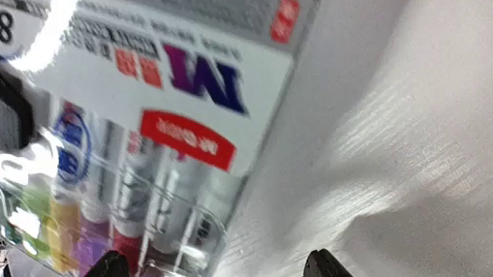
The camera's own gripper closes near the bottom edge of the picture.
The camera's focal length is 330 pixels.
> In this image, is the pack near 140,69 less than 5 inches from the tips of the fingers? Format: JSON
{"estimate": true}
